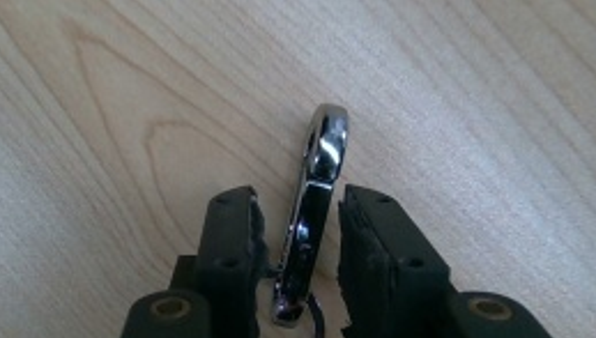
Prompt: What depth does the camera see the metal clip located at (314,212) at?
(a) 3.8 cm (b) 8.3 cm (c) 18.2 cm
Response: (b) 8.3 cm

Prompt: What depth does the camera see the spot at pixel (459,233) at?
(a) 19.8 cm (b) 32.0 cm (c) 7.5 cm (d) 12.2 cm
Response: (d) 12.2 cm

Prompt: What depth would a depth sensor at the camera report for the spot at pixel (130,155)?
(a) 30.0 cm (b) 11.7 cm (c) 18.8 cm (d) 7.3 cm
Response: (b) 11.7 cm

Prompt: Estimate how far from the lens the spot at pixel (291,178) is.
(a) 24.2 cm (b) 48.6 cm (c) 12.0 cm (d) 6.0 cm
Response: (c) 12.0 cm

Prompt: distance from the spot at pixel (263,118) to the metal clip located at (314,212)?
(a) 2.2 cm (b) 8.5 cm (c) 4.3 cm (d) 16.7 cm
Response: (c) 4.3 cm

